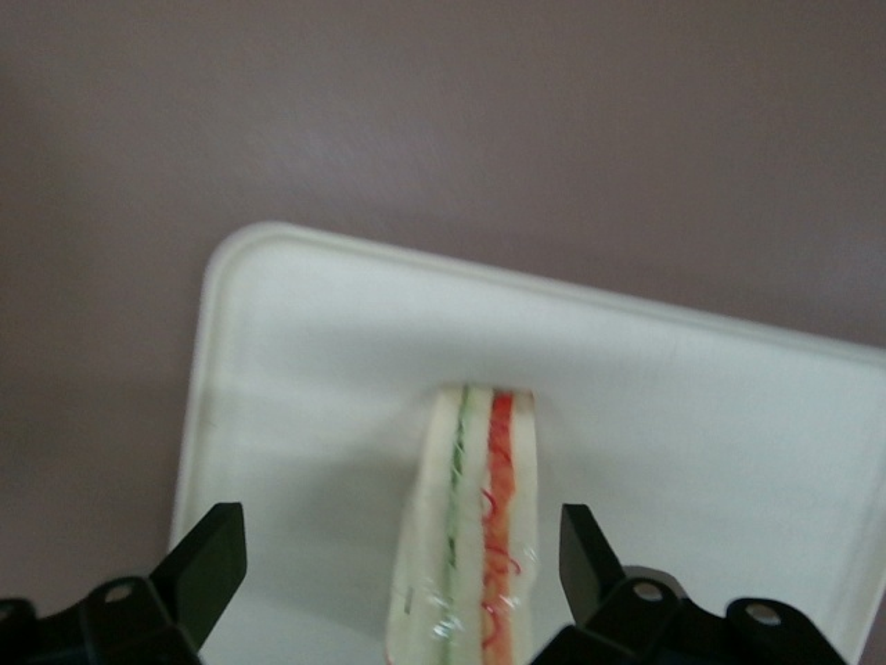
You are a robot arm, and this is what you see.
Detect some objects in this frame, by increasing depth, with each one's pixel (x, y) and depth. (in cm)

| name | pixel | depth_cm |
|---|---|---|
| wrapped sandwich | [465, 563] | 19.2 |
| white tray | [728, 457] | 27.9 |

